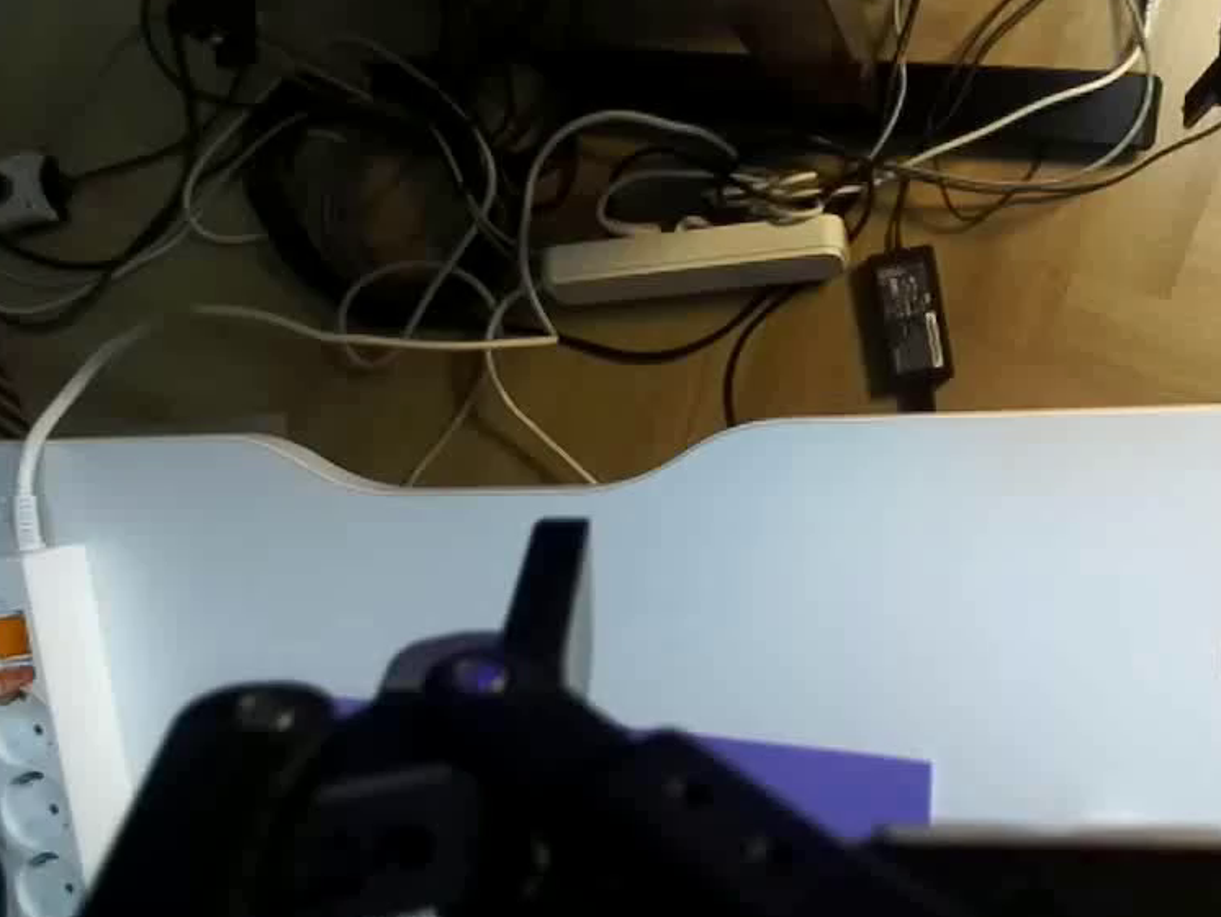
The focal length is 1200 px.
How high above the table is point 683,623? About 0.0 cm
